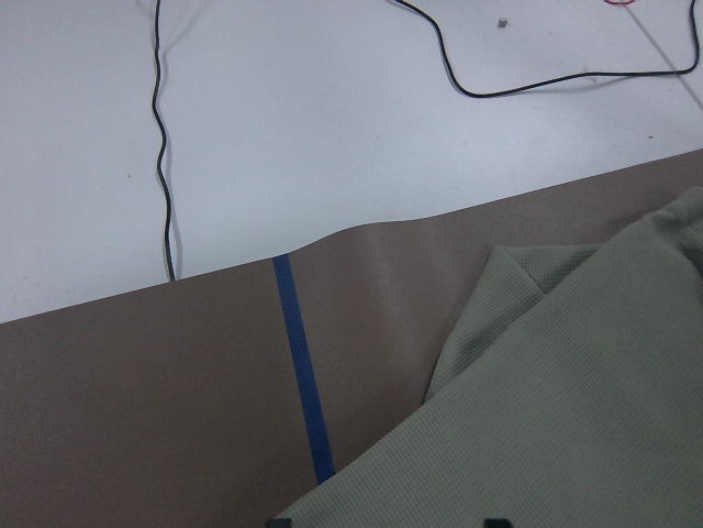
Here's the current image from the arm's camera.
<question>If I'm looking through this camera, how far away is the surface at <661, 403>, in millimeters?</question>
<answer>265 millimeters.</answer>
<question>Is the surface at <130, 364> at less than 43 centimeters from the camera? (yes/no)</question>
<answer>Yes.</answer>
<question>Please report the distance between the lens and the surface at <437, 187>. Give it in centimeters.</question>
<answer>46.7 centimeters.</answer>
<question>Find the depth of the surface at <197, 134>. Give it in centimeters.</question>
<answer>51.7 centimeters.</answer>
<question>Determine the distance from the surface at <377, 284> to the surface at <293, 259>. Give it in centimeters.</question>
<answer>5.5 centimeters.</answer>
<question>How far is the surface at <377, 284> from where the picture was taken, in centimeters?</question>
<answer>30.5 centimeters.</answer>
